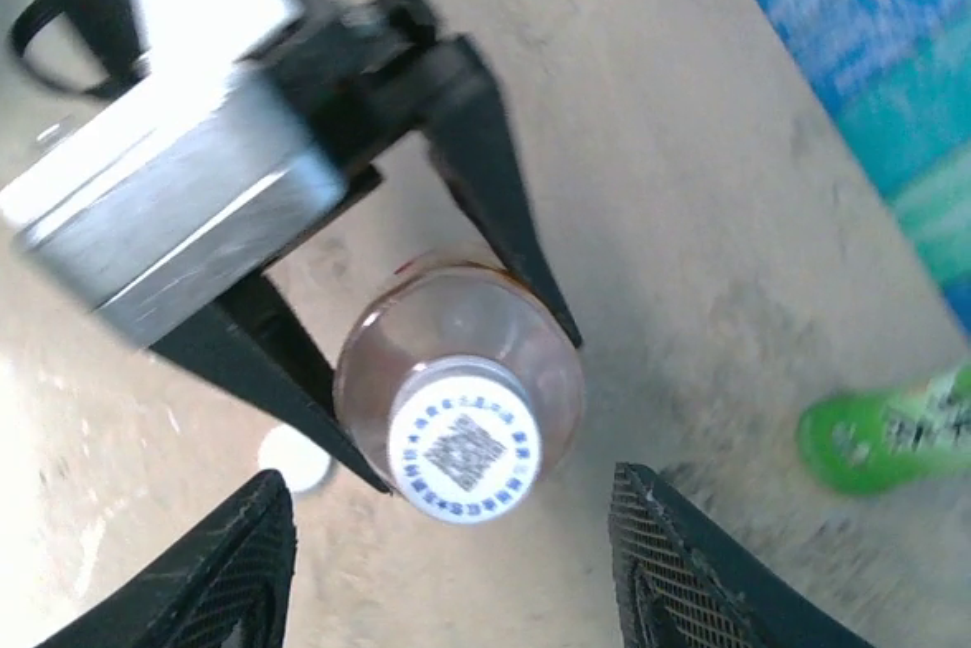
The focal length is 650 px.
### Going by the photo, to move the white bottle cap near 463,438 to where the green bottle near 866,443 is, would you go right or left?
right

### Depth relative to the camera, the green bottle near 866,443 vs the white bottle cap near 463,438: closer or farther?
farther

